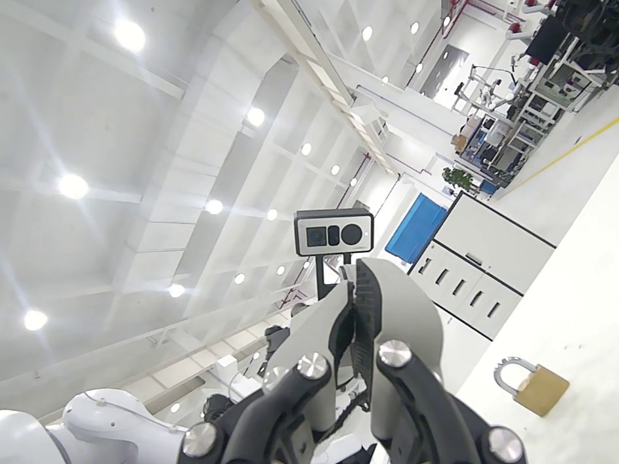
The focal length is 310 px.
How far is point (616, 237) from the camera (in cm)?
36.6
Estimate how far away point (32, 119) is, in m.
2.435
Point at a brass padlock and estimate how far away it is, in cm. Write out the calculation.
Position in the image: (541, 390)
Edge pixels: (516, 401), (539, 365)
Size in the image = sqrt((539 - 516)^2 + (401 - 365)^2) = 43 px
True size: about 4.2 cm
Distance from the camera = focal length * true size / size in the image = 310 * 4.2 / 43 = 30.3 cm
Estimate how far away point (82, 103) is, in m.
2.726
